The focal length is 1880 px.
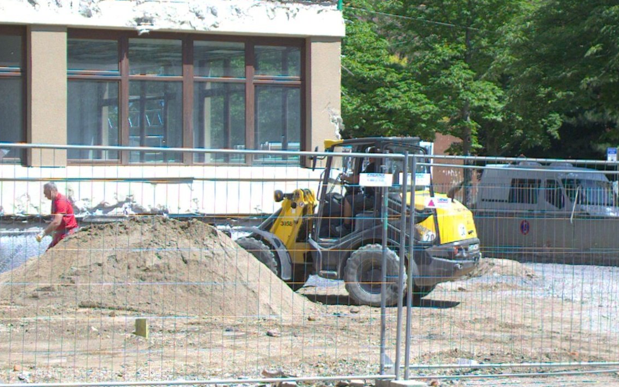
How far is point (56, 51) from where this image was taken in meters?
34.5

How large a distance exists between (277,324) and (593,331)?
404cm

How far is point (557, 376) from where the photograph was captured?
16365mm

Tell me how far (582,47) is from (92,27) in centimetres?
1810

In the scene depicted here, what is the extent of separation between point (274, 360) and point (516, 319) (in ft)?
25.1

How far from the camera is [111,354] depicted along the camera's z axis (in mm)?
19164

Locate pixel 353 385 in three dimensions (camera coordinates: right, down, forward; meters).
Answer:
(0.37, 1.62, 15.99)

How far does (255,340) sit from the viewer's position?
67.9 ft

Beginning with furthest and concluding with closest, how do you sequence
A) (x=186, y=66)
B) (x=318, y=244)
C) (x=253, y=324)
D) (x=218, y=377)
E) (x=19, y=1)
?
(x=186, y=66)
(x=19, y=1)
(x=318, y=244)
(x=253, y=324)
(x=218, y=377)

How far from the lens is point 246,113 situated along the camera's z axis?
4138cm

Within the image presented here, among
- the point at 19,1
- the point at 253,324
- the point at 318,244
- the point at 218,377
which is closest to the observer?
the point at 218,377

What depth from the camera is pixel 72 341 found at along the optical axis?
66.5 feet

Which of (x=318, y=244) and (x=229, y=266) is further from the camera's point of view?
(x=318, y=244)

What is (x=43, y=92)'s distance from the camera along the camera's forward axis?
113 ft

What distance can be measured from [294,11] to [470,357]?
61.6 ft

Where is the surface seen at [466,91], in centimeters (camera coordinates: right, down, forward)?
(464, -298, 5521)

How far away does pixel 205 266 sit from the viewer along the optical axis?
2498 centimetres

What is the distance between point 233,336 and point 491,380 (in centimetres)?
480

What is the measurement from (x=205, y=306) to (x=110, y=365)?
21.7 ft

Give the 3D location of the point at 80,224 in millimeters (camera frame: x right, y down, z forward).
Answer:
(-3508, 470, 28724)

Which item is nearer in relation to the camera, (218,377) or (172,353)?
(218,377)

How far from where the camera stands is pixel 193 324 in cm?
2310

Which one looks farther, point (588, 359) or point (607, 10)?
point (607, 10)
